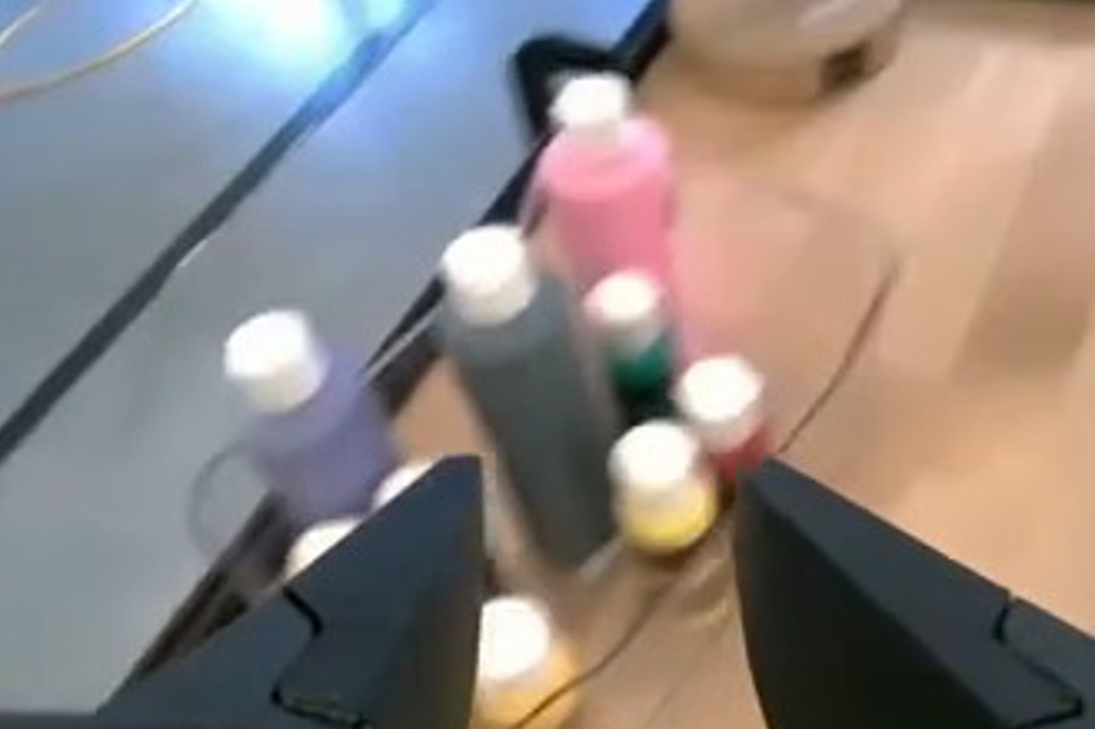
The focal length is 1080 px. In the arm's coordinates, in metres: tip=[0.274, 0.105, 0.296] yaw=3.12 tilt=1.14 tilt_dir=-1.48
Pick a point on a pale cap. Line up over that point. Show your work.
Pale cap: pixel (590, 101)
Spot straight below the gripper: below the image
Offset right in the image ~ -0.013 m
Offset up in the image ~ 0.281 m
Image right, in the arm's axes = (cos(yaw), sin(yaw)) = (cos(3.12), sin(3.12)) = (-1.000, 0.022)
Image up, in the arm's axes = (-sin(yaw), cos(yaw)) = (-0.022, -1.000)
Move = offset right * image right + offset up * image up = -0.013 * (-1.000, 0.022) + 0.281 * (-0.022, -1.000) = (0.007, -0.281) m
New position = tip + move = (0.274, 0.105) + (0.007, -0.281) = (0.281, -0.176) m
Distance to move = sqrt(0.007**2 + (-0.281)**2) = 0.281 m
Lined up before moving (within 0.02 m)? 0.281 >= 0.02, so no
